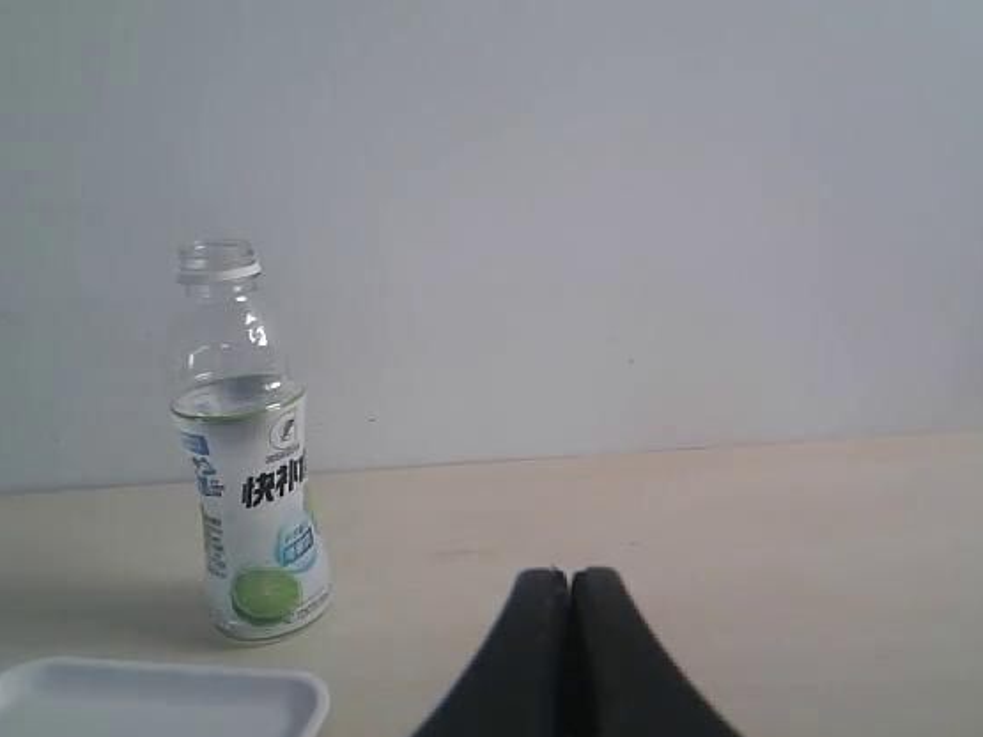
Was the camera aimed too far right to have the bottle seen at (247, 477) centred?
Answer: yes
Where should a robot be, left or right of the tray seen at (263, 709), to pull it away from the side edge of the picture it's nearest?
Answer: right
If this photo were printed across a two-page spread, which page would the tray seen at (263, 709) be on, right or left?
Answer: left
